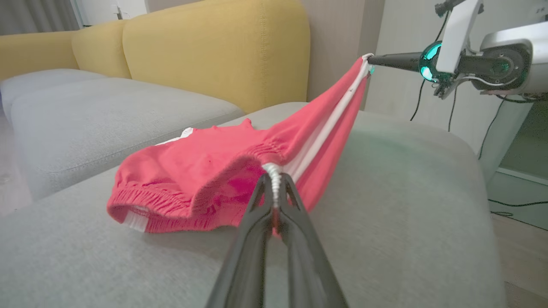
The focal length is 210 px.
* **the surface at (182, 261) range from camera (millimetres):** 166
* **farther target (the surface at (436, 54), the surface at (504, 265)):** surface at (436, 54)
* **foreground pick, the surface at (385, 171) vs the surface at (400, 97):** surface at (385, 171)
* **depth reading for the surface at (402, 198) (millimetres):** 245
